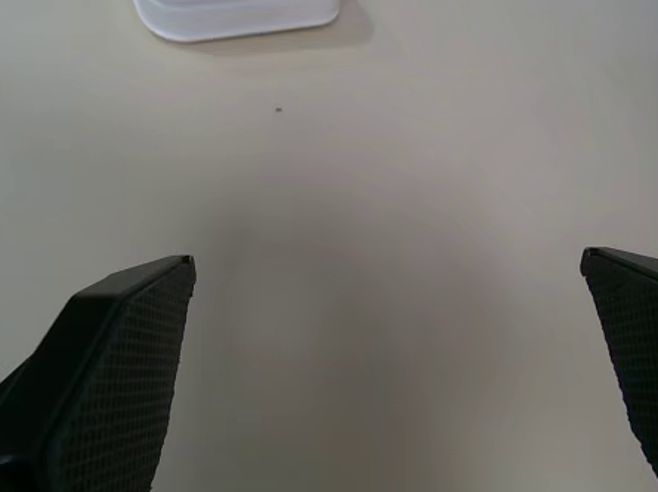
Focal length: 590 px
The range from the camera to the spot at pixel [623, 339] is 9 cm.
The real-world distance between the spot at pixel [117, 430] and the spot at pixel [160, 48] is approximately 17 cm.
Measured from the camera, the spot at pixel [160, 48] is 21 cm away.
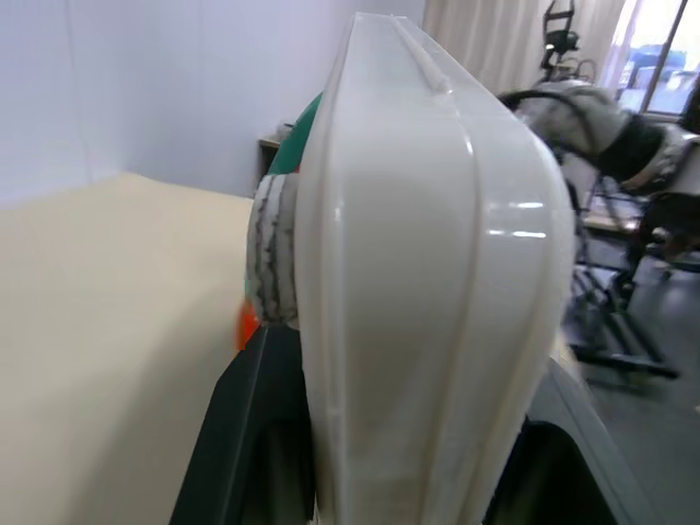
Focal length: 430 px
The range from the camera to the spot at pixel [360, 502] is 6 cm.
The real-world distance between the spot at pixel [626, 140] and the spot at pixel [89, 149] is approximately 74 cm.
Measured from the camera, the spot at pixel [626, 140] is 33 cm away.
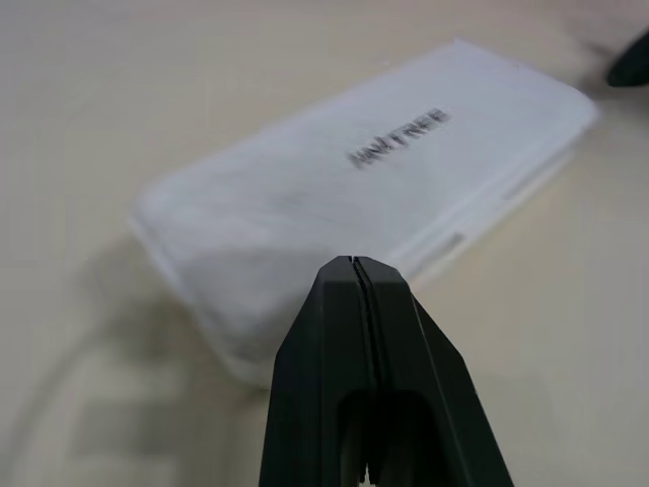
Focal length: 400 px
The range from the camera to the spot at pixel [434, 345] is 7 cm.
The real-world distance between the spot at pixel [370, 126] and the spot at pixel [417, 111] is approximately 2 cm.
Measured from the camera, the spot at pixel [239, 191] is 14 cm away.
